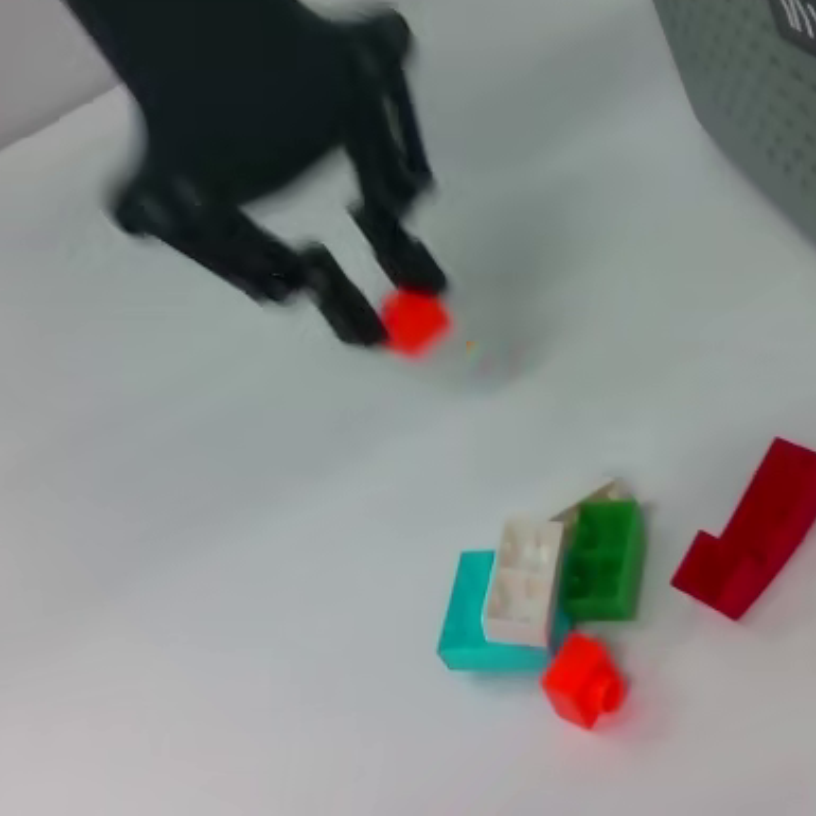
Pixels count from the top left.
[request] Is the width of the green block at <602, 566> above 0.8 cm?
[reply] Yes.
[request] What's the grasp width for the small red block at <583, 687>? (in cm) Number only.
[reply] 1.7
[request] The white block at <518, 605>: how wide? (in cm) Number only.
[reply] 1.7
[request] Report the depth value at the small red block at <583, 687>. (in cm) Number only.
[reply] 30.3
[request] What distance is the white block at <518, 605> from the camera at? (in cm) Number only.
[reply] 31.9
